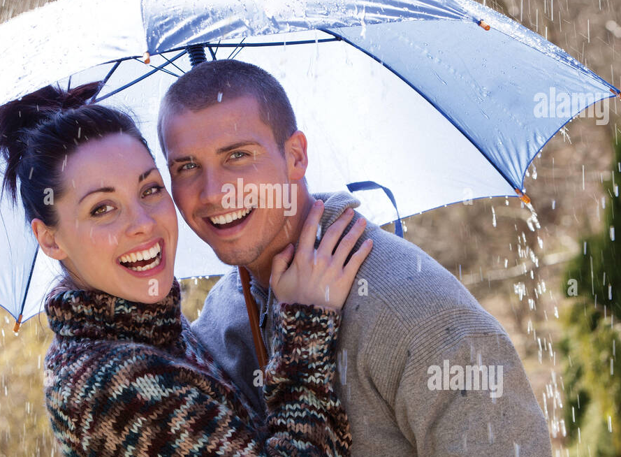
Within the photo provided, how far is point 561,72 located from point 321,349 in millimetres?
1180

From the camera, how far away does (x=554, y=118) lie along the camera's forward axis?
305cm

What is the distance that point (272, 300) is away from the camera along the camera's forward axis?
2.83 metres

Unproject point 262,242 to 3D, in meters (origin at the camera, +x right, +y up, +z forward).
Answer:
(-0.15, -0.05, 2.81)

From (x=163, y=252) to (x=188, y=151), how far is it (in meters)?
0.33

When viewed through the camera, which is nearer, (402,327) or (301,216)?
(402,327)

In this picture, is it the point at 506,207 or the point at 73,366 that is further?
the point at 506,207

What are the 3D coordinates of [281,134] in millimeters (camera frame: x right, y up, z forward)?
(-95, 309, 2916)

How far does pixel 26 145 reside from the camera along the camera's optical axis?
9.00ft

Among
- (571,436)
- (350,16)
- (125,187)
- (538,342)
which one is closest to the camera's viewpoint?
(350,16)

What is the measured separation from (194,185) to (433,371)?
0.97m

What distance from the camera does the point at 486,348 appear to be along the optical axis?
2.40 meters

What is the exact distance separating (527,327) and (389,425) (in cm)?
673

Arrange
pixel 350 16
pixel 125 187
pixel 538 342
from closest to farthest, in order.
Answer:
1. pixel 350 16
2. pixel 125 187
3. pixel 538 342

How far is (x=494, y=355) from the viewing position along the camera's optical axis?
239 cm

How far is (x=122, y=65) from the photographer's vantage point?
3269 millimetres

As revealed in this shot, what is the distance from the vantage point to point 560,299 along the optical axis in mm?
8907

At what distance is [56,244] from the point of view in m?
2.74

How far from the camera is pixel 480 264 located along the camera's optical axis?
957cm

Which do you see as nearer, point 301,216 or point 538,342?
point 301,216

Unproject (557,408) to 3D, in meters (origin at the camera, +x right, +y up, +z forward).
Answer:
(2.25, -1.64, 8.22)

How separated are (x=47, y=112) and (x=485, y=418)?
5.28 ft

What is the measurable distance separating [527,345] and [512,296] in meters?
0.59
